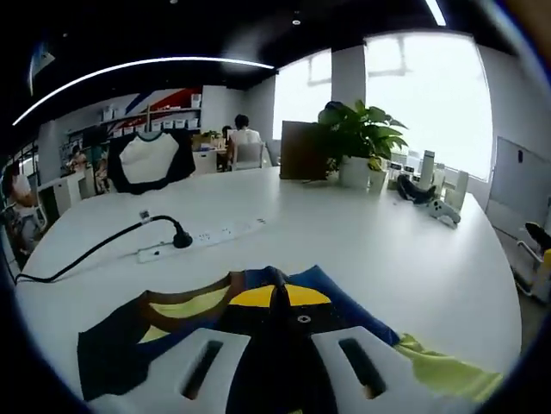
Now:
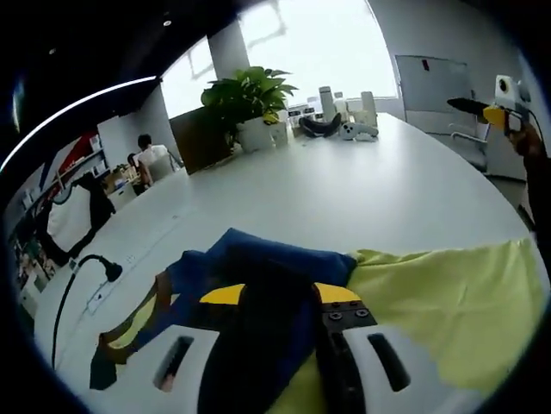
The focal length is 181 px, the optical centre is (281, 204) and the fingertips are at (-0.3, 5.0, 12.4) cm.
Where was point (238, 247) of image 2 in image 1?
[320, 289]
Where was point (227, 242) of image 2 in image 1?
[311, 279]
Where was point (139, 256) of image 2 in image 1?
[215, 240]
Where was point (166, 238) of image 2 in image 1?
[248, 238]
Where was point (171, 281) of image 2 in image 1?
[246, 285]
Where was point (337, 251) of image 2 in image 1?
[391, 327]
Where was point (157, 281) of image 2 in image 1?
[231, 278]
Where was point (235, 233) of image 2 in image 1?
[319, 273]
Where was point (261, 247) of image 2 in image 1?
[335, 293]
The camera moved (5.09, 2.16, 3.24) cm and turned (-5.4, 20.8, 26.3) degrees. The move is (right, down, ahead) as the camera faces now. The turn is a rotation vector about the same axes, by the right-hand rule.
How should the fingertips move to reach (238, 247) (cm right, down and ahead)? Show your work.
Match in image 1: (320, 289)
Lens distortion: too large to triangulate
Estimated depth ≈ 17.6 cm
Right of the camera ≈ -4.4 cm
Down from the camera ≈ 4.3 cm
From the fingertips = (right, down, depth) - fingertips = (-4.4, 4.3, 17.6) - (-0.3, 5.0, 12.4) = (-4.1, -0.7, 5.2) cm
Between the fingers? no
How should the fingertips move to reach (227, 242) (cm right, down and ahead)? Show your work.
Match in image 1: (311, 279)
Lens distortion: too large to triangulate
Estimated depth ≈ 18.8 cm
Right of the camera ≈ -5.9 cm
Down from the camera ≈ 4.1 cm
From the fingertips = (right, down, depth) - fingertips = (-5.9, 4.1, 18.8) - (-0.3, 5.0, 12.4) = (-5.6, -0.9, 6.4) cm
Between the fingers? no
